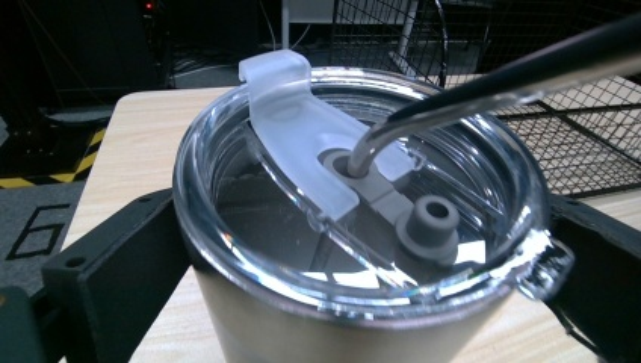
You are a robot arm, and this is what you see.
Compute the depth of the spot at 541,324 in camera coordinates.
24.5 centimetres

Which of the spot at 522,342 or the spot at 138,127 is the shorter distance from the camera?
The spot at 522,342

I'd like the distance from the camera to the spot at 148,73.
159.6 centimetres

What's the depth to the spot at 70,233?
27.6 centimetres

